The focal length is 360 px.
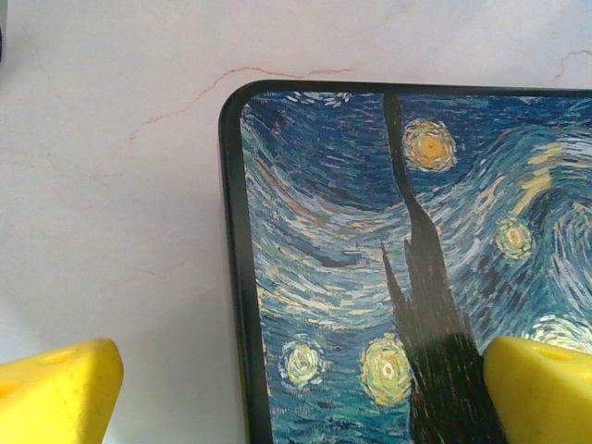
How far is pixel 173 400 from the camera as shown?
0.149 m

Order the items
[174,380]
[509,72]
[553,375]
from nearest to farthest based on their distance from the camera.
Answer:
[553,375] → [174,380] → [509,72]

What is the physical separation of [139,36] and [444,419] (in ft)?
0.688

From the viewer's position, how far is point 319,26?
21.3cm

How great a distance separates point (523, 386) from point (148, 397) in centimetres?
13.5

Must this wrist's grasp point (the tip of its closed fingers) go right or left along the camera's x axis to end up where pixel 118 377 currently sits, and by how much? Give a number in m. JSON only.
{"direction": "left", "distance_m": 0.049}

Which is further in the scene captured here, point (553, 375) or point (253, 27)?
point (253, 27)

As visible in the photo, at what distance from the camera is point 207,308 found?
16.1cm

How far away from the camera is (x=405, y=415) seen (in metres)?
0.089

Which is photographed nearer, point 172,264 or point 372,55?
point 172,264

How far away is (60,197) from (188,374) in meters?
0.095

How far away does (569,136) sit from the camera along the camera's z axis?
0.119 m

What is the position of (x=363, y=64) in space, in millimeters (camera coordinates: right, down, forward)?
(39, -92, 214)

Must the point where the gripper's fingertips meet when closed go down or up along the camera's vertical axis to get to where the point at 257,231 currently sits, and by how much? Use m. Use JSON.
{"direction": "up", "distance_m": 0.032}

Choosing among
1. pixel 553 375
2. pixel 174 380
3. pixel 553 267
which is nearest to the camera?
pixel 553 375

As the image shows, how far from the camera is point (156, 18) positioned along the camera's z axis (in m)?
0.191

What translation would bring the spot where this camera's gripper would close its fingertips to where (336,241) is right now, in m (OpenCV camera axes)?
(0.009, -0.029, 0.005)

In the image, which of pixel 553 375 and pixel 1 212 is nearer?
pixel 553 375

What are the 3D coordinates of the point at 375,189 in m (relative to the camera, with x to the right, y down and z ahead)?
(0.022, -0.009, 0.104)

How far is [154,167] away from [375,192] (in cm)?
11.3

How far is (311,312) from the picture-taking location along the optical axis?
0.301 ft

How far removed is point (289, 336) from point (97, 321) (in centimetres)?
10.2

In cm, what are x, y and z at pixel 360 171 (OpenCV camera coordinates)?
(1.8, -1.4, 10.5)

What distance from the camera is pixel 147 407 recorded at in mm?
147

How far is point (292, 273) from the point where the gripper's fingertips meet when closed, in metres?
0.021

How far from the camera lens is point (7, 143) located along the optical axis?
15.9 cm

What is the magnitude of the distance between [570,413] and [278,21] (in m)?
0.215
